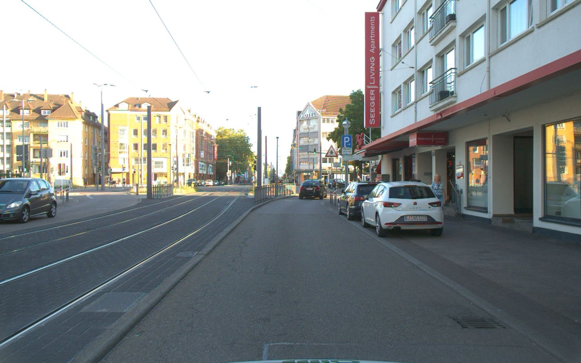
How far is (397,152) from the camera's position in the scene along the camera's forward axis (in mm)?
29379

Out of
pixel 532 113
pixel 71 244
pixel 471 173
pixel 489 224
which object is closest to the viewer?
pixel 71 244

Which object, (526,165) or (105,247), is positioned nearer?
(105,247)

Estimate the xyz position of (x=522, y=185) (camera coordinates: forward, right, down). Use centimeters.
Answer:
(1604, 745, 22)

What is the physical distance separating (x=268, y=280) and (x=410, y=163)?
21.7 m

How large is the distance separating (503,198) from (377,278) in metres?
9.88

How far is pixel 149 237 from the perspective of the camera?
40.7ft

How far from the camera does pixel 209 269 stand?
27.5 feet

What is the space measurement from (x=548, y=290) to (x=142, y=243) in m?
8.36

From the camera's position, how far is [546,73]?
31.5 ft

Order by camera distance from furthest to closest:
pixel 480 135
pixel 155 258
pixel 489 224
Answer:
pixel 480 135, pixel 489 224, pixel 155 258

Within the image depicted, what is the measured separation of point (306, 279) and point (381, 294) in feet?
4.55

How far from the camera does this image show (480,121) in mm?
17004

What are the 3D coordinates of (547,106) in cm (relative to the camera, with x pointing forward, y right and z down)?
(1251, 647, -176)

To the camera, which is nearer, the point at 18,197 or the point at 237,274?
the point at 237,274

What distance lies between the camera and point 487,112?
15.0 metres

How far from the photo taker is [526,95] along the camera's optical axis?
39.4 feet

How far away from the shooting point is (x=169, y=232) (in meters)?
13.6

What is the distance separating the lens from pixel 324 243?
12.0m

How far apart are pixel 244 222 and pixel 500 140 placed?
904 centimetres

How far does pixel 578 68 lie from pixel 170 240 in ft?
30.3

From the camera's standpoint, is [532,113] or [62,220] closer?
[532,113]

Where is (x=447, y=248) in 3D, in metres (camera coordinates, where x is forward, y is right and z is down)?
(10.89, 3.38, 1.48)
